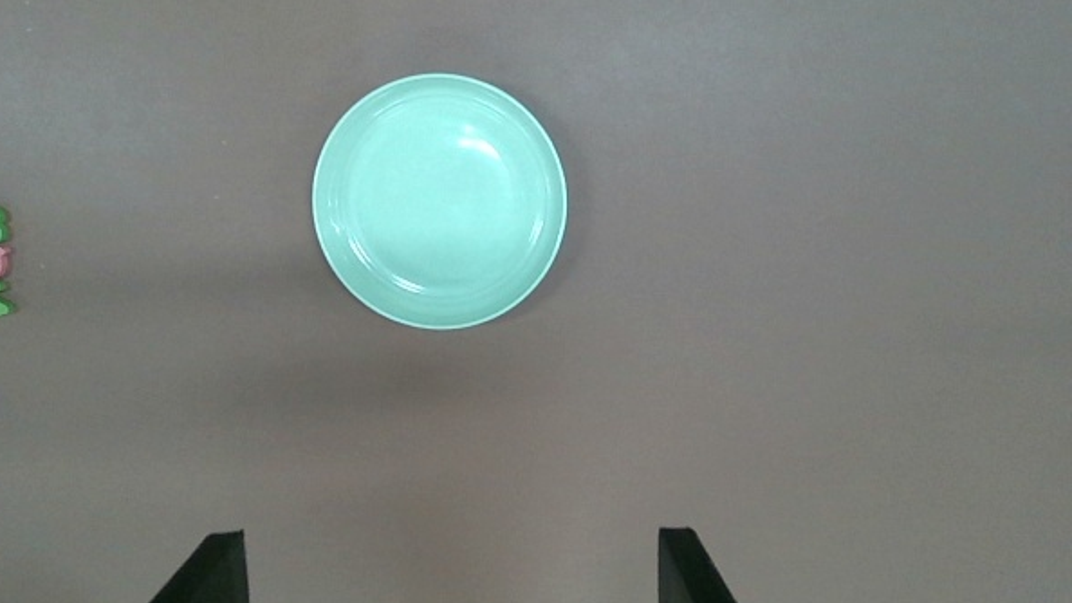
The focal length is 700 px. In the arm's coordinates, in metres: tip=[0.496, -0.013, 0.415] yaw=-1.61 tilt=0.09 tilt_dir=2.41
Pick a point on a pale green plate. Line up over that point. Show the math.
Pale green plate: at (441, 186)
Where the gripper would land: (510, 267)
Error right in the picture ≈ -0.055 m
Error up in the picture ≈ 0.065 m
Picture right, in the arm's axes = (cos(yaw), sin(yaw)) = (cos(-1.61), sin(-1.61)) = (-0.039, -0.999)
Picture up, in the arm's axes = (-sin(yaw), cos(yaw)) = (0.999, -0.039)
Move = error right × picture right + error up × picture up = -0.055 × (-0.039, -0.999) + 0.065 × (0.999, -0.039) = (0.067, 0.052) m
New position = tip + move = (0.496, -0.013) + (0.067, 0.052) = (0.563, 0.039) m
Length of the move = √(0.067² + 0.052²) = 0.085 m
Lined up to begin with (within 0.02 m)? 0.085 ≥ 0.02, so no
